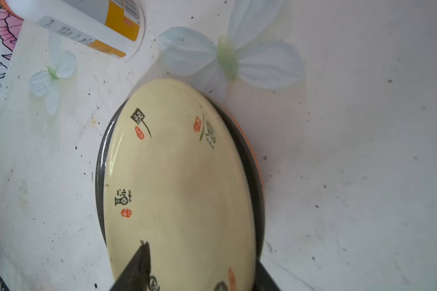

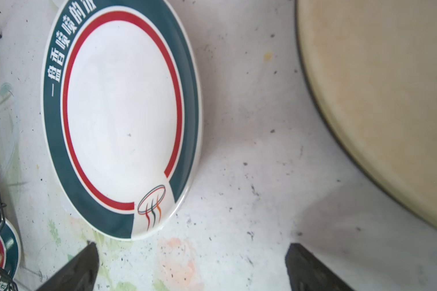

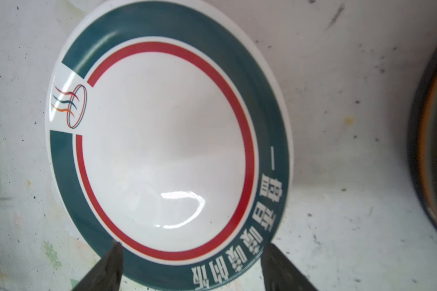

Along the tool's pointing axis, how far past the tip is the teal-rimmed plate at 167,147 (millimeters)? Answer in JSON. {"result_mm": 54}
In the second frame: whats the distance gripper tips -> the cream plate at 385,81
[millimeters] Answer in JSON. {"result_mm": 97}
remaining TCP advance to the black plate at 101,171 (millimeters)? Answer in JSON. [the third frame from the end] {"result_mm": 84}
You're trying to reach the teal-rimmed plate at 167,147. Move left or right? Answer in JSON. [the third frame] {"result": "left"}
